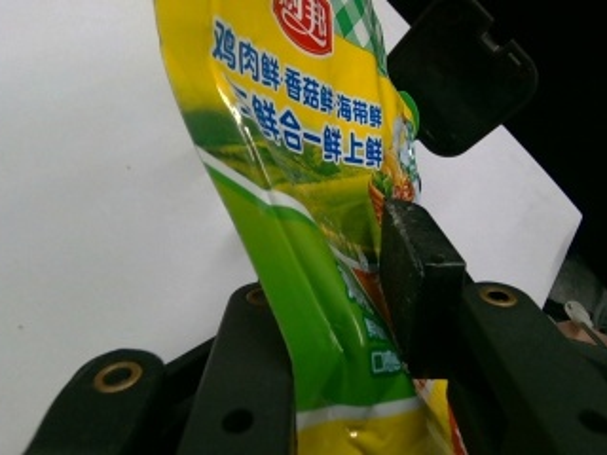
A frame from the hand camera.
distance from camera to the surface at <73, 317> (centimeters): 22
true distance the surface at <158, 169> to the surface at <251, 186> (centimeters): 22
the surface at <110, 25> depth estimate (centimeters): 30
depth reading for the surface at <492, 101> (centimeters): 22
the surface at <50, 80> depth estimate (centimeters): 26
